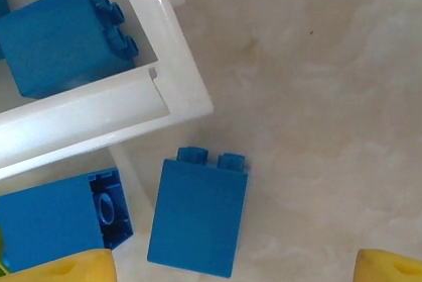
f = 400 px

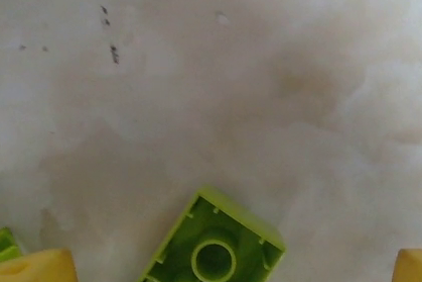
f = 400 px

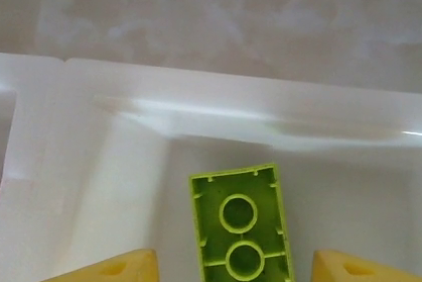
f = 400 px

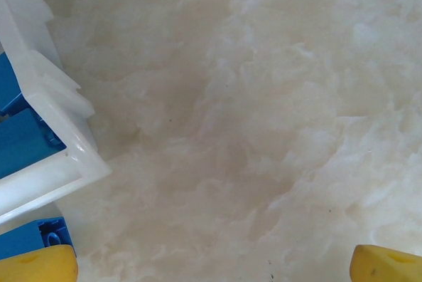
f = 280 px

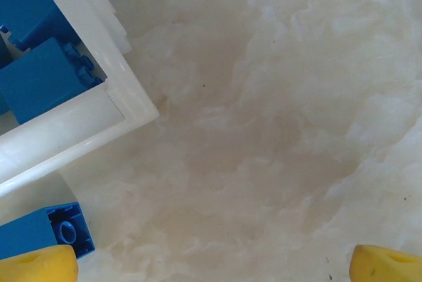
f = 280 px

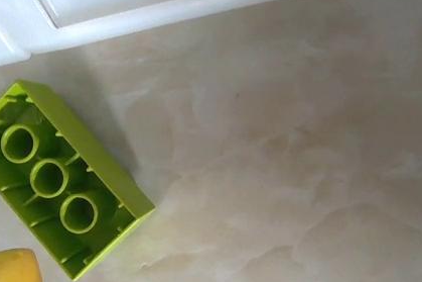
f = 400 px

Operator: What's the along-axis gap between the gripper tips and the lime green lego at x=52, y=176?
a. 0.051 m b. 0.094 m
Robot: a
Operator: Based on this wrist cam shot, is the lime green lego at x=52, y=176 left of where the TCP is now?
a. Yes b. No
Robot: a
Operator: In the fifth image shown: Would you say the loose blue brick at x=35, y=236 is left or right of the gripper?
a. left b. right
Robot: a
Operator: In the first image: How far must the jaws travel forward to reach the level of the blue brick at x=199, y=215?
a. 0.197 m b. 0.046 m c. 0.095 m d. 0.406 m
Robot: b
